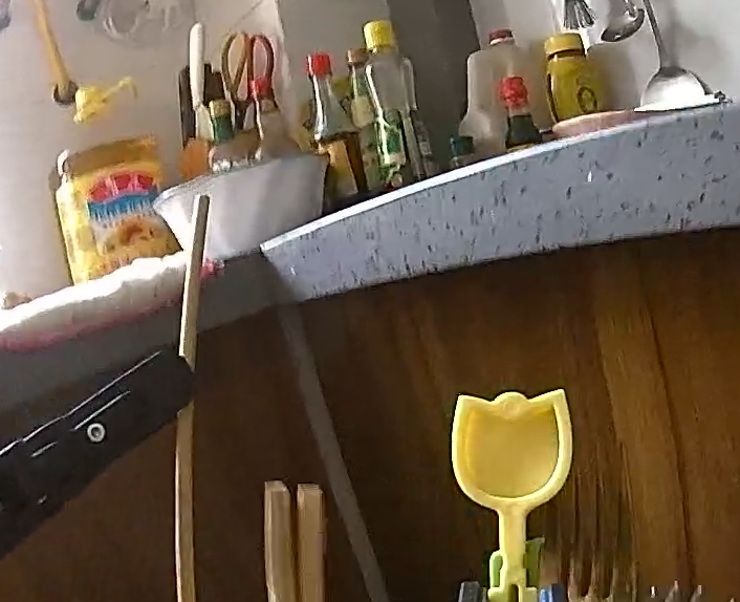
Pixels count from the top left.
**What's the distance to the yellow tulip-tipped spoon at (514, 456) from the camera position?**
12.7 cm or so.

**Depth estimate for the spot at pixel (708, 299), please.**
That's 23.7 cm.

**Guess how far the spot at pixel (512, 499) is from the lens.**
Roughly 12.2 cm from the viewpoint.

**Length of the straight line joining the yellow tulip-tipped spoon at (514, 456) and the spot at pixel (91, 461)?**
Approximately 10.8 cm.

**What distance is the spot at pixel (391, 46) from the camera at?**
Roughly 73.1 cm from the viewpoint.

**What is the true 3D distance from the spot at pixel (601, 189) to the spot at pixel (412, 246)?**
roughly 11.2 cm

